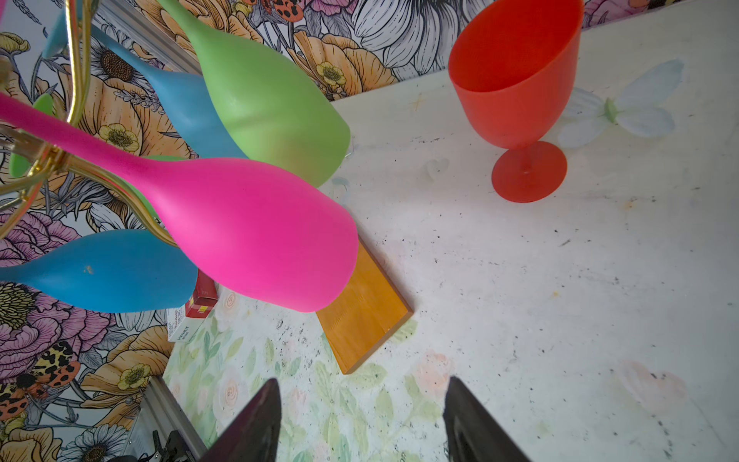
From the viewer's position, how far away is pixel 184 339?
2.009ft

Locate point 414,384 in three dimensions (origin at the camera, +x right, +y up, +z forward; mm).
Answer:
(61, -156, 303)

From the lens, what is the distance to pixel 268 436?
0.081m

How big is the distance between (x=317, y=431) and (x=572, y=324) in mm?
331

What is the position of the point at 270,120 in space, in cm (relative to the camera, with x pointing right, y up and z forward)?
(-6.4, 7.8, 17.9)

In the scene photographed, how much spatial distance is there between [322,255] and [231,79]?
0.406ft

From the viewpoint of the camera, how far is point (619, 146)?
260 mm

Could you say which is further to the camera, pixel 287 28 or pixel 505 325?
pixel 287 28

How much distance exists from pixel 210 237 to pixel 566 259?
0.307 meters

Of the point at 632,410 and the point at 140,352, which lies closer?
the point at 632,410

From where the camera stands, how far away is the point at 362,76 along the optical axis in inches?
20.49

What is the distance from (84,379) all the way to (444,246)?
0.798 meters

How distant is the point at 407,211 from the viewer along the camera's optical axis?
38.0cm

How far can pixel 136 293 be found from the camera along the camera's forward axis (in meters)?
0.236

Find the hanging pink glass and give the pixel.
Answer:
(255,232)

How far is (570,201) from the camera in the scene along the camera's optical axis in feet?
0.883

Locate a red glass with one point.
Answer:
(515, 87)

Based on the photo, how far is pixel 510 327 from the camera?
26.6cm

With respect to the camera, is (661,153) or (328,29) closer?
(661,153)
